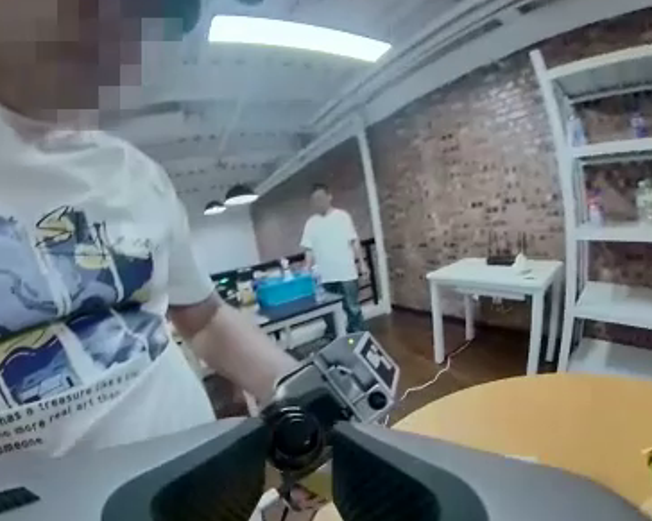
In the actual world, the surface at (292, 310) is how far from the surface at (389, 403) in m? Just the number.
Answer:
1.42
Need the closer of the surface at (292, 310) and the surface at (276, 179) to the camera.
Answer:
surface at (292, 310)
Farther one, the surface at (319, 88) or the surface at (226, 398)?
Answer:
surface at (319, 88)
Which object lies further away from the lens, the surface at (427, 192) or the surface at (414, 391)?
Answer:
surface at (427, 192)
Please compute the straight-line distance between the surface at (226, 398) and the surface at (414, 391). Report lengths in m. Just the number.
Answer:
1.50
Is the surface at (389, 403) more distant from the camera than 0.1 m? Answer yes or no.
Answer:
Yes
